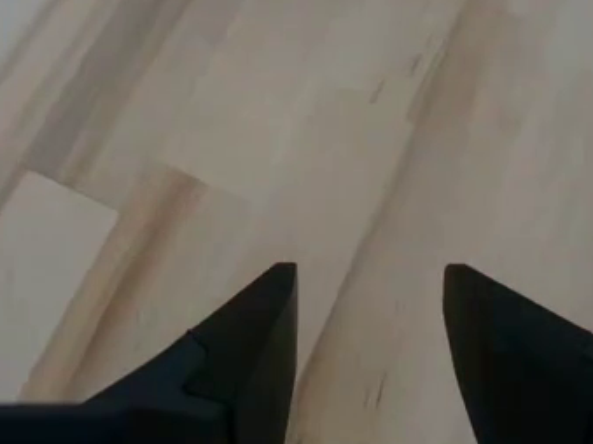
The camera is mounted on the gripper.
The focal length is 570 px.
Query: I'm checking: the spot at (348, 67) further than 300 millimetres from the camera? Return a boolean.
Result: False
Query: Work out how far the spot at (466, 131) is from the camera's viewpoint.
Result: It's 24.9 centimetres away.
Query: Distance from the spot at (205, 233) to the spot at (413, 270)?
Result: Approximately 8.7 centimetres.
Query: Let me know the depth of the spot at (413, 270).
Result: Maybe 23.6 centimetres.
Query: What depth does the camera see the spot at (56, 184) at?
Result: Looks like 23.2 centimetres.
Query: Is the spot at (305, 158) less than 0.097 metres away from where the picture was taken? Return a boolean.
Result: False
